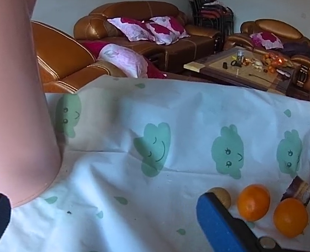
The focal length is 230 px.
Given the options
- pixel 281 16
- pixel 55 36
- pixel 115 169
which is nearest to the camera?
pixel 115 169

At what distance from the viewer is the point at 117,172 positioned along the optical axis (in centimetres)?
22.6

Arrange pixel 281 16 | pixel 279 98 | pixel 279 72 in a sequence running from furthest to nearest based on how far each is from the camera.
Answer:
pixel 281 16
pixel 279 72
pixel 279 98

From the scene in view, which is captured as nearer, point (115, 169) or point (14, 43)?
point (14, 43)

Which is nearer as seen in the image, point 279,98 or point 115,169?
point 115,169

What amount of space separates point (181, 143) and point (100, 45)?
1240 millimetres

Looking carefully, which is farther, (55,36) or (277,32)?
(277,32)

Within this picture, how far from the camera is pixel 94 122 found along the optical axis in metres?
0.269

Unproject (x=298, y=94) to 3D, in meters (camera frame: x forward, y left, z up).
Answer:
(2.748, -2.058, 0.435)

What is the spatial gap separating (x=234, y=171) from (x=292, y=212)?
9.5 cm

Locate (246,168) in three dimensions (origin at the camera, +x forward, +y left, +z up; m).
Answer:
(0.265, -0.116, -0.050)

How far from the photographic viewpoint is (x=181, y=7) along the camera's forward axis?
391.8cm

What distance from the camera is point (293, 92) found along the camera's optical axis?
277.5cm

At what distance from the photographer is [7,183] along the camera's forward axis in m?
0.175

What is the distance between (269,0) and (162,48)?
2.836 m

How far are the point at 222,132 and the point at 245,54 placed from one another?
2.177m

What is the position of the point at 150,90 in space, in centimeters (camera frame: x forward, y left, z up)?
(29.2, 0.5, 4.6)

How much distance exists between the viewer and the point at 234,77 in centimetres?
154.9

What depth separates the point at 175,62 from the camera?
2.385m

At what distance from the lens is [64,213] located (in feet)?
0.604

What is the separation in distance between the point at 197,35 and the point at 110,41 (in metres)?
1.645

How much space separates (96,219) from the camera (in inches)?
7.25

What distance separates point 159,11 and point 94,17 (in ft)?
3.700
